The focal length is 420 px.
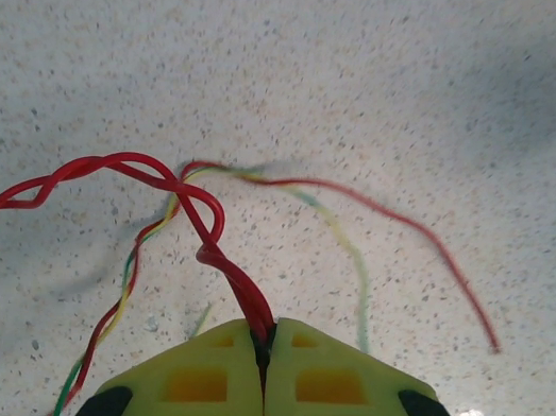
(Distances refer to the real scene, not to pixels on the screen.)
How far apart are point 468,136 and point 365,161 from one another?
82 millimetres

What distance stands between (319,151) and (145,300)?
14.5cm

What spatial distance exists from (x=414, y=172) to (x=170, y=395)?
0.825 feet

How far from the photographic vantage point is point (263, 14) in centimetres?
29.6

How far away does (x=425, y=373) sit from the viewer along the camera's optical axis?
25.8 centimetres

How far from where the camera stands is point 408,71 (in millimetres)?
305

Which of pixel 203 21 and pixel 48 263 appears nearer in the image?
pixel 48 263

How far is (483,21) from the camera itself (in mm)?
327

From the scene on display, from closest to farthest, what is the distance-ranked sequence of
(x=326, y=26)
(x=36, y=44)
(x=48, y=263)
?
(x=48, y=263), (x=36, y=44), (x=326, y=26)

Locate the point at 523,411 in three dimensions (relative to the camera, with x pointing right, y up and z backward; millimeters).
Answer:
(149, -124, -262)

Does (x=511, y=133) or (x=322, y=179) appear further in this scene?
(x=511, y=133)

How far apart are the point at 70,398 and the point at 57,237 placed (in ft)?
0.294

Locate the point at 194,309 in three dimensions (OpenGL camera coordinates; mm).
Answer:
(-49, -59, -243)

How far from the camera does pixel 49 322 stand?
228mm

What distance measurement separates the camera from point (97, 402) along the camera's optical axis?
60mm

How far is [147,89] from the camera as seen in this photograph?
10.55 inches

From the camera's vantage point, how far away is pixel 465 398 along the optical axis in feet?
0.846

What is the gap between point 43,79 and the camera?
0.257m

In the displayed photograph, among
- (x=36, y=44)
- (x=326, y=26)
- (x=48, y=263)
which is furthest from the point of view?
(x=326, y=26)

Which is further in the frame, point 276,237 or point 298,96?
point 298,96

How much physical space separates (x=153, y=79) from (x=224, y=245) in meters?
0.122

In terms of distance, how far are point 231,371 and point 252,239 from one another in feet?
0.617

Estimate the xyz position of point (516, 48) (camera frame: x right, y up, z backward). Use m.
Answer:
(0.187, 0.126, -0.327)
